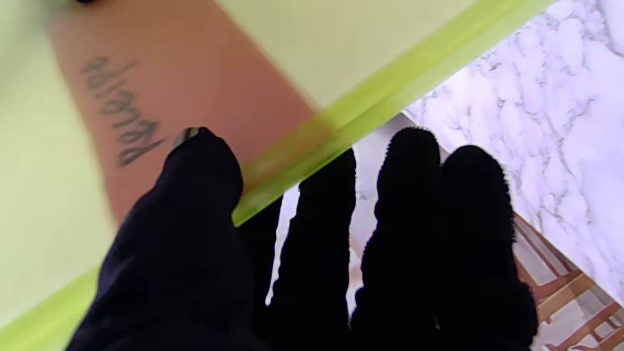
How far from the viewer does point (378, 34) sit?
142 millimetres

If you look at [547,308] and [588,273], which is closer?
[588,273]

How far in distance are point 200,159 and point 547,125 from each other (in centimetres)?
34.9

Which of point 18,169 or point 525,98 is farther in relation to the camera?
point 525,98

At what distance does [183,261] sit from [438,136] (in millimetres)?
554

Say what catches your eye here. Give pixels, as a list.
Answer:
- receipt [153, 71]

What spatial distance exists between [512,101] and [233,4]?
1.009 feet

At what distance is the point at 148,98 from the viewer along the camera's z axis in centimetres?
15.8

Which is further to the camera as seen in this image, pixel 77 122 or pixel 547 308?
pixel 547 308

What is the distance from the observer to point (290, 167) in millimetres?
124

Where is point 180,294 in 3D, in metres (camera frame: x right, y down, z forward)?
(-0.021, 0.019, 0.063)

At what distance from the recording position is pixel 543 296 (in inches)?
22.95

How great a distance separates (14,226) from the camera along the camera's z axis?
14.9 centimetres

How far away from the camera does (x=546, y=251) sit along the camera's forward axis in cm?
59.3

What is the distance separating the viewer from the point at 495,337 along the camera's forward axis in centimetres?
9.4

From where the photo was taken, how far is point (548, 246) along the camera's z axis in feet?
1.93

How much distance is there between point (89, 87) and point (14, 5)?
0.09 metres

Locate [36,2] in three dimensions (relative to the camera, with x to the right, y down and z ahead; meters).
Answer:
(-0.147, -0.092, 0.198)
